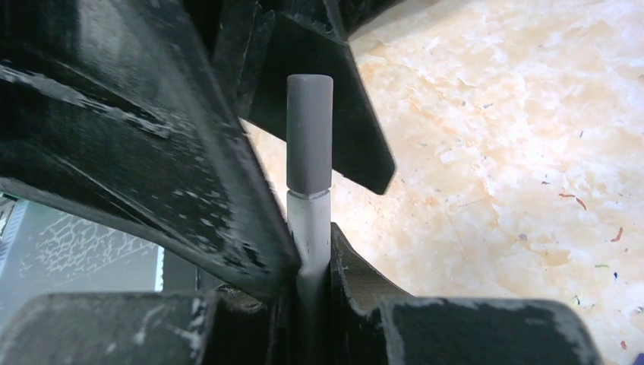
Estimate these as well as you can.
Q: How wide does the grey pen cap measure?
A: About 0.5 in.
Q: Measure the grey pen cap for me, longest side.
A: About 1.2 in.
